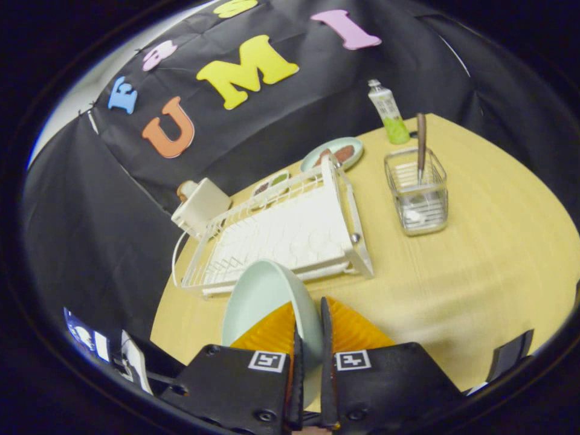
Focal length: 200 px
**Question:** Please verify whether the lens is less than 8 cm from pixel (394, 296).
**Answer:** no

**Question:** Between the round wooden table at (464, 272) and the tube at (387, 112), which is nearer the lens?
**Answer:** the round wooden table

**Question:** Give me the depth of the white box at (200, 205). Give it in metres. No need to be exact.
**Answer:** approximately 0.62 m

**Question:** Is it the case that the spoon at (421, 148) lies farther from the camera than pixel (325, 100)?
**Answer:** no

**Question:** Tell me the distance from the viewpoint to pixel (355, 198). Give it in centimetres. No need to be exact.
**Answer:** approximately 37 cm

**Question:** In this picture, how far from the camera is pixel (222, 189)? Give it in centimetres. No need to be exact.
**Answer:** approximately 94 cm

